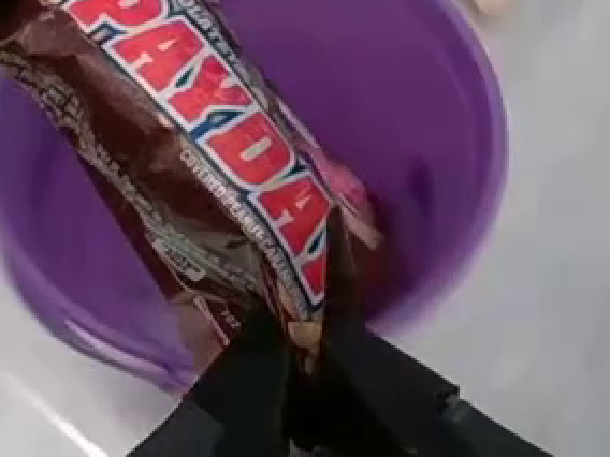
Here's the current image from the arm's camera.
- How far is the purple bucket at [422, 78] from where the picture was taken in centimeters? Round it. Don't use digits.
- twenty-two centimetres
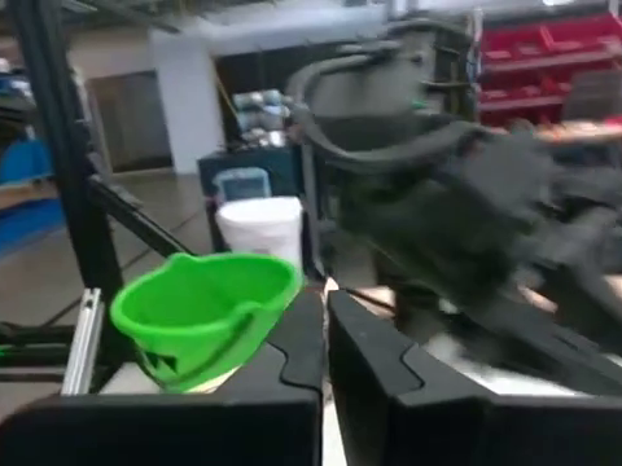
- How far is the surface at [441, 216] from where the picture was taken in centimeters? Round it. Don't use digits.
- twenty-three centimetres
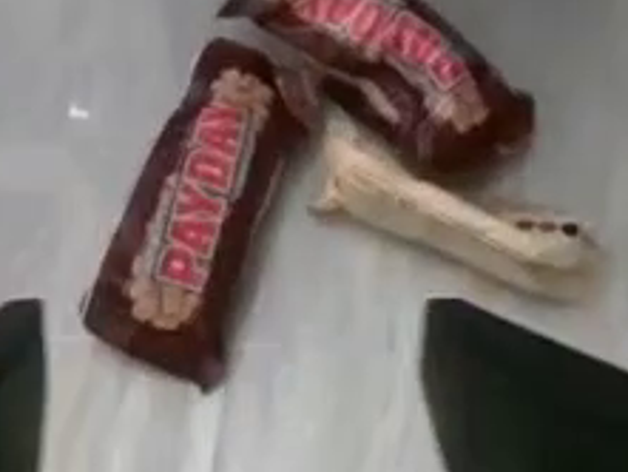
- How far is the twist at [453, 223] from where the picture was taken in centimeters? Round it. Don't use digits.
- twenty-four centimetres
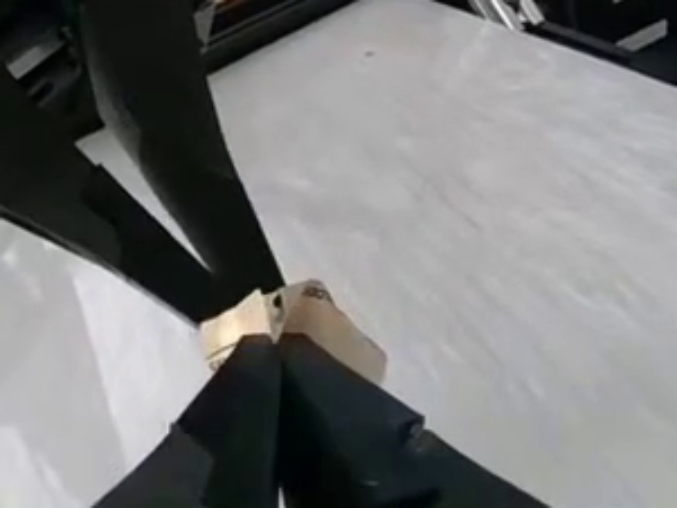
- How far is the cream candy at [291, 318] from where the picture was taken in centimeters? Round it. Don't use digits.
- eleven centimetres
